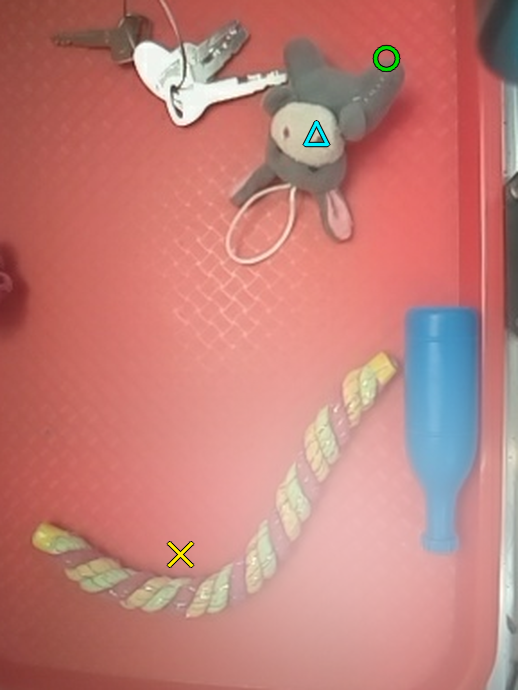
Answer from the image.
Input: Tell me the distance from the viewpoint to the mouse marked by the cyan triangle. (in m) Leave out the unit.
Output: 0.251
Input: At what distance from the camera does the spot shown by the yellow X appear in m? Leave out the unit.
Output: 0.301
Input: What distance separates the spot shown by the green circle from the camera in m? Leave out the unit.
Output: 0.271
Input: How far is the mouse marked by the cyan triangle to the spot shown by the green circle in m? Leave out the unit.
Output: 0.062
